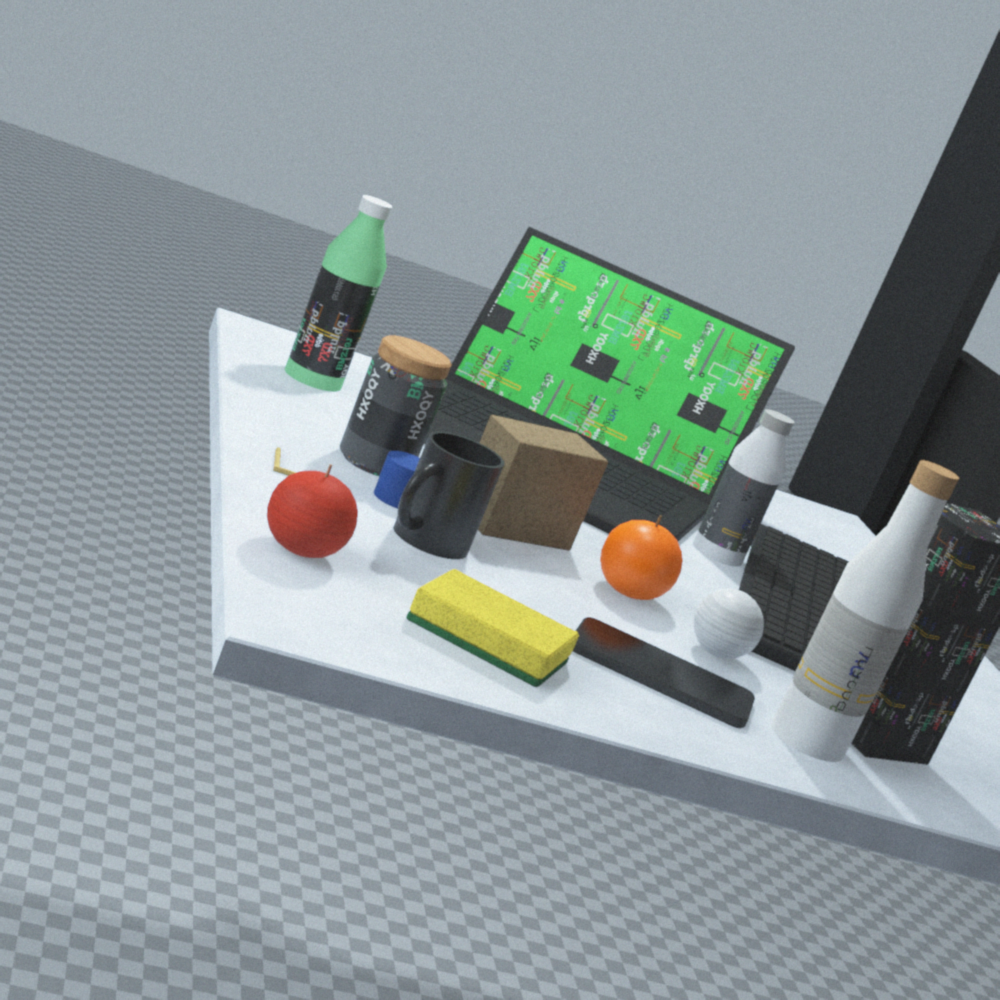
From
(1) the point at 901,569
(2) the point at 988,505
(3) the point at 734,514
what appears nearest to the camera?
(1) the point at 901,569

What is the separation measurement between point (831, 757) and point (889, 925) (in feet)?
4.997

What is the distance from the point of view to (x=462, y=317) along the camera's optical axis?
5554 mm

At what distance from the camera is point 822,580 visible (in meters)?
1.672

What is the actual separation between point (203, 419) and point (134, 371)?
0.239 m

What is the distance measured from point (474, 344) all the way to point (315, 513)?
2.153ft

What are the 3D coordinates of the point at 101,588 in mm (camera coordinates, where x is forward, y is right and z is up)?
(2749, -632, -140)

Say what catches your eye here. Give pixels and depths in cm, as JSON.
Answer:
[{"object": "mug", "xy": [447, 495], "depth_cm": 136.8}, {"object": "laptop", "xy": [615, 378], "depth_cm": 183.9}]

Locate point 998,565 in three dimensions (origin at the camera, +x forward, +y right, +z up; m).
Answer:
(1.298, 0.373, -0.049)

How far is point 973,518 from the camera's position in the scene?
52.47 inches

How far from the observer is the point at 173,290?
4.546 meters

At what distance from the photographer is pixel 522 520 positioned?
1.484 metres

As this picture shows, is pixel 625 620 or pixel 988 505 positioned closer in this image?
pixel 625 620

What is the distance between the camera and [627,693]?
127.0 cm

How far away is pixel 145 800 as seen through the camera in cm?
222.7

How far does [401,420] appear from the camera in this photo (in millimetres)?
1491

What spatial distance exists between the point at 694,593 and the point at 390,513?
0.964 ft

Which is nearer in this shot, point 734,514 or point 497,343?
point 734,514
